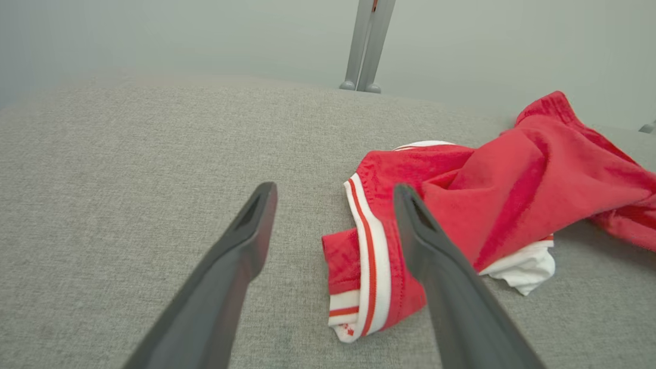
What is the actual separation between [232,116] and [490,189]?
256mm

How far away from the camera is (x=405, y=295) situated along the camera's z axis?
6.03 inches

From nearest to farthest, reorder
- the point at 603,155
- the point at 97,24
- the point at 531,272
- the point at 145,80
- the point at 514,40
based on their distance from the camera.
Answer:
the point at 531,272, the point at 603,155, the point at 145,80, the point at 97,24, the point at 514,40

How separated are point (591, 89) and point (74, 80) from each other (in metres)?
1.16

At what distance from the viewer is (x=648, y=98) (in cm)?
82.1

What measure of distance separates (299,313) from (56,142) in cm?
26.9

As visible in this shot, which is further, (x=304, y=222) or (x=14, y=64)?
(x=14, y=64)

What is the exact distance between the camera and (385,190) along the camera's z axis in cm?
23.4

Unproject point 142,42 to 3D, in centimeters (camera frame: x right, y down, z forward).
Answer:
(-42.2, -32.4, 63.9)

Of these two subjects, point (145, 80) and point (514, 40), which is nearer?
point (145, 80)

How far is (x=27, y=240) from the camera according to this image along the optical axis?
185 millimetres

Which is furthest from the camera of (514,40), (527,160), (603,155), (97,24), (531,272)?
(514,40)

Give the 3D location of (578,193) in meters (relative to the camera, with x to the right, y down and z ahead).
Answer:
(0.188, 0.007, 0.215)

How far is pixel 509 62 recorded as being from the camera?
727 mm

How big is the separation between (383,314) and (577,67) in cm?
94.6

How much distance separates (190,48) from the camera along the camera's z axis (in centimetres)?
65.7

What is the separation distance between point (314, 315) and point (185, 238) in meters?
0.10

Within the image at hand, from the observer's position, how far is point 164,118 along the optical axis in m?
0.30

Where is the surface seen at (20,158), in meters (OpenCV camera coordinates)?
(-0.266, -0.022, 0.237)

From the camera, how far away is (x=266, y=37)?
2.147 feet

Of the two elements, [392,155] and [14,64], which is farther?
[14,64]

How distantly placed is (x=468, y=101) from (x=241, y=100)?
0.68 m

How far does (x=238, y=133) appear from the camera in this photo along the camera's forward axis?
11.47 inches
